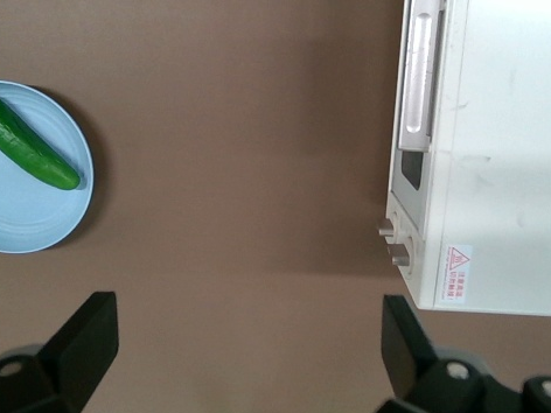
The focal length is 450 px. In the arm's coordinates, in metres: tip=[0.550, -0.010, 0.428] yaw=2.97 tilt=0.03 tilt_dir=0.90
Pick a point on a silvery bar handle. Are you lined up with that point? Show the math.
Silvery bar handle: at (427, 5)
Going straight down, the gripper lands at: (286, 129)
Offset right in the picture ≈ 0.123 m
Offset up in the picture ≈ 0.126 m
Picture right, in the arm's axes = (cos(yaw), sin(yaw)) = (cos(2.97), sin(2.97)) = (-0.985, 0.171)
Picture up, in the arm's axes = (-sin(yaw), cos(yaw)) = (-0.171, -0.985)
Move = offset right × picture right + offset up × picture up = 0.123 × (-0.985, 0.171) + 0.126 × (-0.171, -0.985) = (-0.143, -0.103) m
New position = tip + move = (0.550, -0.010) + (-0.143, -0.103) = (0.407, -0.113) m
Length of the move = √((-0.143)² + (-0.103)²) = 0.176 m
Lined up (within 0.02 m)? 0.176 ≥ 0.02, so no
